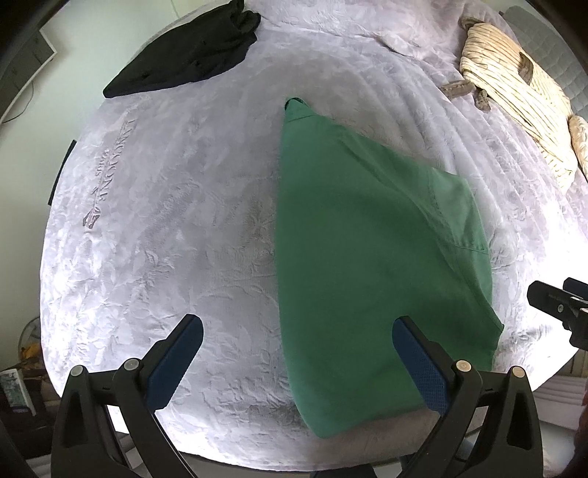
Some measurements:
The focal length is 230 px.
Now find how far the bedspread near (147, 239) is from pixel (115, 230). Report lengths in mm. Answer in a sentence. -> The straight-line distance between pixel (115, 230) and the bedspread near (147, 239) is 76 mm.
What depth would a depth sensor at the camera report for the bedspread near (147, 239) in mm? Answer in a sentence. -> Relative to the camera, the bedspread near (147, 239) sits at a depth of 259 mm.
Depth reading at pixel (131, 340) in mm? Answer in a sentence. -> Pixel (131, 340) has a depth from the camera of 222 mm.
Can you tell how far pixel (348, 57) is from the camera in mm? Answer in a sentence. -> From the viewpoint of this photo, pixel (348, 57) is 371 mm away.
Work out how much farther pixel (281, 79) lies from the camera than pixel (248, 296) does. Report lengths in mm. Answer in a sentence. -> The additional distance from the camera to pixel (281, 79), beyond pixel (248, 296), is 114 mm.
